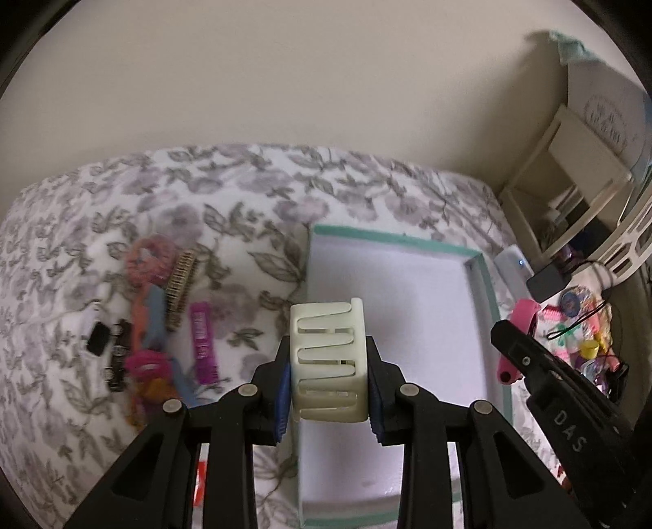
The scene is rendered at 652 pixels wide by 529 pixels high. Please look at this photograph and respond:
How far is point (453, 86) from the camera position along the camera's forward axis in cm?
29.0

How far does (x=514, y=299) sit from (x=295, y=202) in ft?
1.16

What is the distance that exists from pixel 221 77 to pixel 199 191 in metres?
0.20

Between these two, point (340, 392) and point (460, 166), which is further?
point (460, 166)

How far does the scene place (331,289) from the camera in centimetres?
26.1

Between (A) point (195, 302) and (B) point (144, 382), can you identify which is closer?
(B) point (144, 382)

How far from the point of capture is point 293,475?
0.17 meters

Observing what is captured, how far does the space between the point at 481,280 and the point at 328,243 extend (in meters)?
0.21

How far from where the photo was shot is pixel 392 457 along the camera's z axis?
0.616 feet

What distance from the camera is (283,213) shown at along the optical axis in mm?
303

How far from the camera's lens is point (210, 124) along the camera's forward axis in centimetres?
33.6

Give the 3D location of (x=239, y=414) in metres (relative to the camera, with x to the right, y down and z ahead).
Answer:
(-0.026, 0.041, 0.066)

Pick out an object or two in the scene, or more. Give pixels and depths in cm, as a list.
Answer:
- cream slotted plastic cube [328,362]: 9.7 cm
- floral bedspread [245,195]: 30.7 cm

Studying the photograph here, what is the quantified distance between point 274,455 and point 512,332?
209 millimetres

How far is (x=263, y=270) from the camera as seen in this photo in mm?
262

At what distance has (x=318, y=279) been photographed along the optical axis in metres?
0.26

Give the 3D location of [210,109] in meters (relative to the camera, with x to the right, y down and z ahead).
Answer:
(-0.191, -0.283, 0.314)
